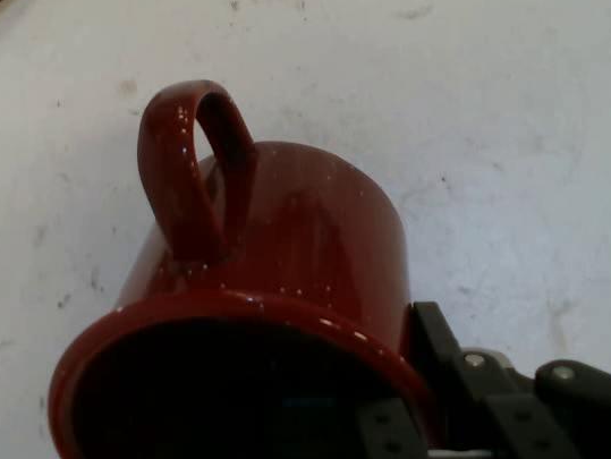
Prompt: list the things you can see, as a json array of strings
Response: ["red mug", "black gripper fingers", "white surface"]

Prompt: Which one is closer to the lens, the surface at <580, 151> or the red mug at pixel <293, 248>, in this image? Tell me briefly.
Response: Looks like the red mug at pixel <293, 248>.

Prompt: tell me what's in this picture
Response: a shiny dark red mug lies on its side on a scuffed white surface, with black gripper fingers at its rim.

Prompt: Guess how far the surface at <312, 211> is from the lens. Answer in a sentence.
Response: Its depth is about 16.1cm.

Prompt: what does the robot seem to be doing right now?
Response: it seems to be gripping a mug by its rim.

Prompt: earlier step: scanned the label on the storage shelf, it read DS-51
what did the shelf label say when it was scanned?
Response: DS-51

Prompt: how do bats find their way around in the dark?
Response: many bats use echolocation, making calls and listening for the echoes.

